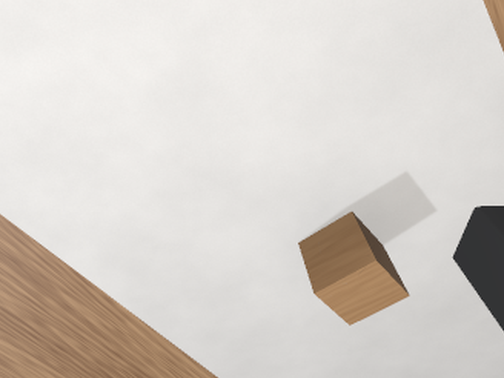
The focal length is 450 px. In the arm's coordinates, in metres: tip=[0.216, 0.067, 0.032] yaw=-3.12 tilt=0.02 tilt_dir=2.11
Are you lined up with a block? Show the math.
Block: at (351, 269)
Going straight down, the gripper lands at: (179, 25)
Error right in the picture ≈ 0.080 m
Error up in the picture ≈ -0.105 m
Picture right, in the arm's axes = (cos(yaw), sin(yaw)) = (cos(-3.12), sin(-3.12)) = (-1.000, -0.022)
Picture up, in the arm's axes = (-sin(yaw), cos(yaw)) = (0.022, -1.000)
Move = error right × picture right + error up × picture up = 0.080 × (-1.000, -0.022) + (-0.105) × (0.022, -1.000) = (-0.082, 0.103) m
Goal = tip + move = (0.216, 0.067) + (-0.082, 0.103) = (0.134, 0.170) m
Distance to move = √((-0.082)² + 0.103²) = 0.132 m
Lined up (within 0.02 m)? 0.132 ≥ 0.02, so no
